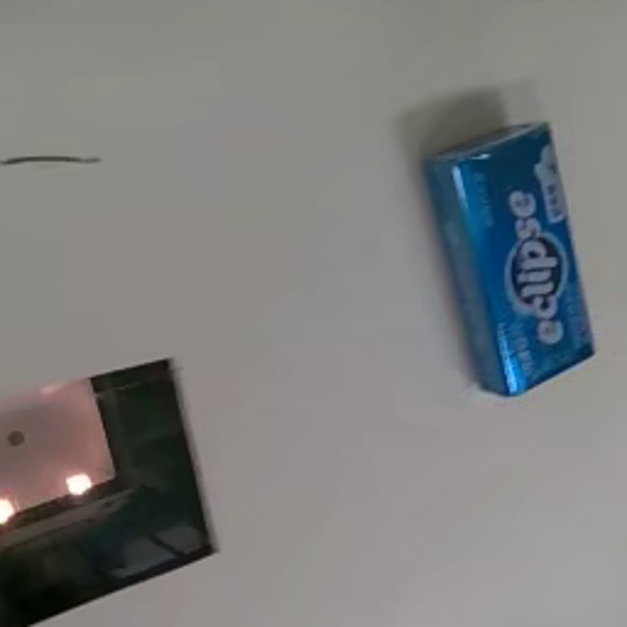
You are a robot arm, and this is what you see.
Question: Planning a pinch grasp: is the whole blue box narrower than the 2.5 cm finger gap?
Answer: no

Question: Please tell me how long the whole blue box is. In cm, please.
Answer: 7.7

